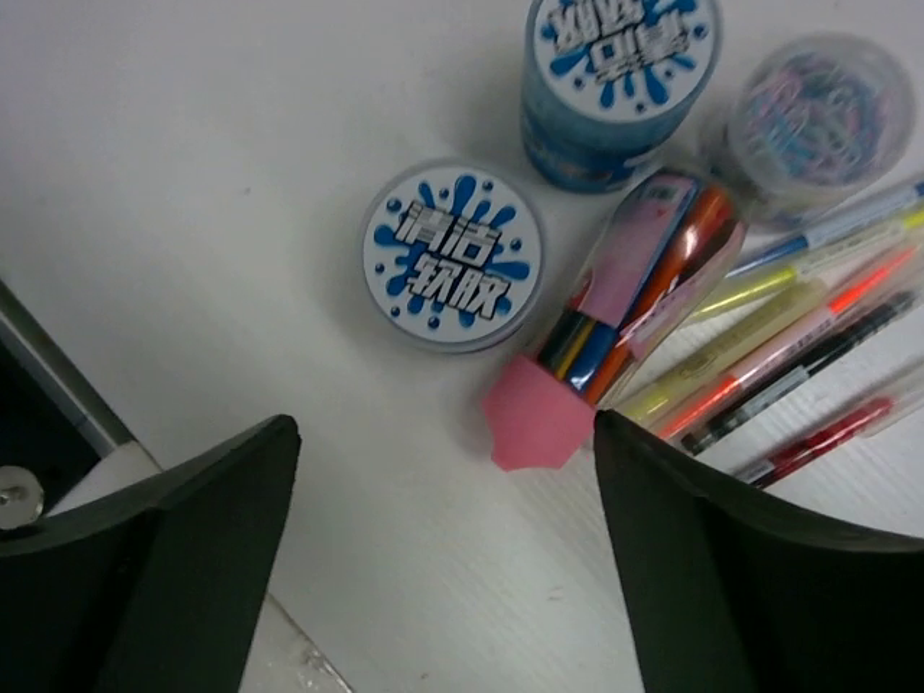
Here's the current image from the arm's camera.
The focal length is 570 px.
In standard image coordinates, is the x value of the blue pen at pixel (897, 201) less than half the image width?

No

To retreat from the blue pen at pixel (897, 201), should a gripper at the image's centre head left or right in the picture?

Left

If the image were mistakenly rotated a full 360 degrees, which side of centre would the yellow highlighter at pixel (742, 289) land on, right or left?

Right

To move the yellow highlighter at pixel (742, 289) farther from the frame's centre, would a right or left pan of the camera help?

Left

